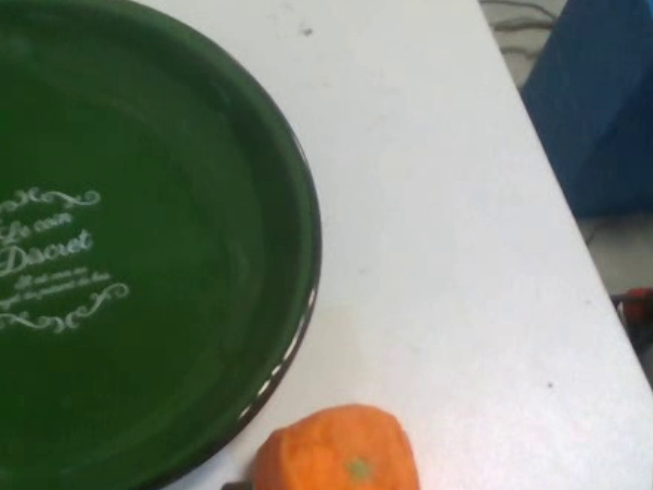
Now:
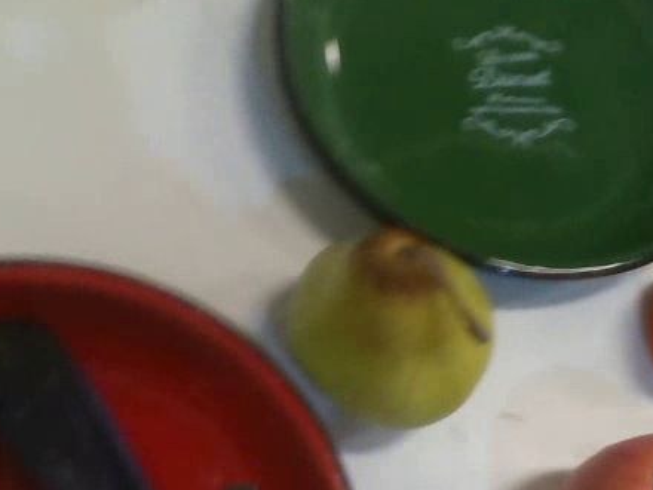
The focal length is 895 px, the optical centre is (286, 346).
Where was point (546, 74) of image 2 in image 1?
[85, 236]
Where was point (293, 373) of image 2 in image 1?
out of view
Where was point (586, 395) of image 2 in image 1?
out of view
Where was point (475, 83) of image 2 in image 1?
out of view
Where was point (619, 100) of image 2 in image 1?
[174, 243]
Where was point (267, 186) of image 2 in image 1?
out of view
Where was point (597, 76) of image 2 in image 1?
[144, 222]
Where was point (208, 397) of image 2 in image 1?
out of view
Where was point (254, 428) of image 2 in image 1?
out of view
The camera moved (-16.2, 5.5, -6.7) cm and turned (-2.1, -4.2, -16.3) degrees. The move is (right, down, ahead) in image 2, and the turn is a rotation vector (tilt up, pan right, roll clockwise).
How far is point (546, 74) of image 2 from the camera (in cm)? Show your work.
Match in image 1: (85, 236)
Lens distortion: small
Corrected for the turn = (85, 236) rotated by (2.1, 4.2, 16.3) degrees = (194, 162)
Parallax in x = 194 − 546 = -352 px
Pixels from centre = 194 − 286 = -92 px
Depth = (focal length × move right − pixels from centre × move ahead) ÷ parallax = (895 × (-16.2) − (-92) × (-6.7)) ÷ (-352) = (-14499 − 616.4) ÷ (-352) = -15115.4 ÷ (-352) = 42.9 cm
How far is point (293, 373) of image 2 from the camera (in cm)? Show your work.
Match in image 1: out of view, so can't triangulate
Estimated depth ≈ 37.1 cm
